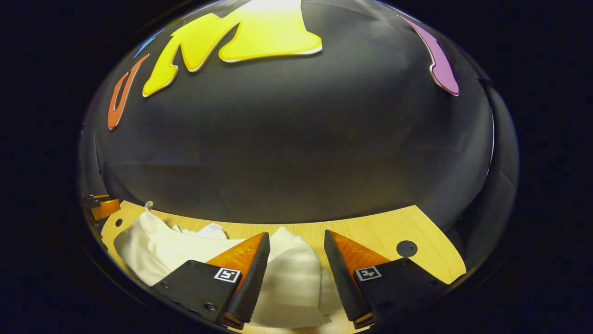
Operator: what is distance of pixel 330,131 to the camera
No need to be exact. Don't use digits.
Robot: eight inches
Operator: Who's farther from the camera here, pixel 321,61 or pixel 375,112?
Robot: pixel 375,112
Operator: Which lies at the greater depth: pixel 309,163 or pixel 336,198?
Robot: pixel 336,198
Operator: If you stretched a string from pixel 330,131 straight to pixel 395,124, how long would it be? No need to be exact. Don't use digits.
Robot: five inches
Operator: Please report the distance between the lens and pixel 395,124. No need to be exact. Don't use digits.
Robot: eight inches
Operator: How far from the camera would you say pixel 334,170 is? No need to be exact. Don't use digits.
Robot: ten inches
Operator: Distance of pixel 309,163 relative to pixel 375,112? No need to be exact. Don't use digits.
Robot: six inches
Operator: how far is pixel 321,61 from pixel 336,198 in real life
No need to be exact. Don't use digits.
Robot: eleven inches
